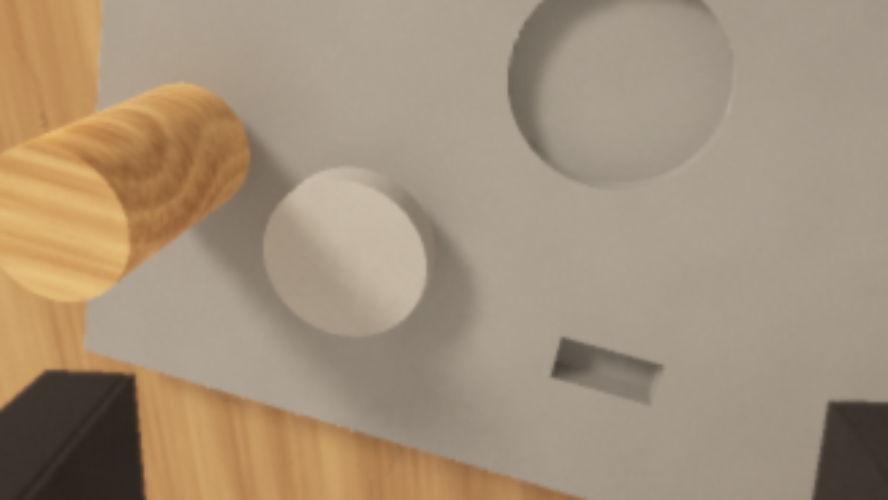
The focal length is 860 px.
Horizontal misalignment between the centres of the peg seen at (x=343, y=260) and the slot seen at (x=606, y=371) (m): 0.072
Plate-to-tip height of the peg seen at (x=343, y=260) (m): 0.010
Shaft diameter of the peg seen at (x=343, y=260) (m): 0.042
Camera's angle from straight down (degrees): 26
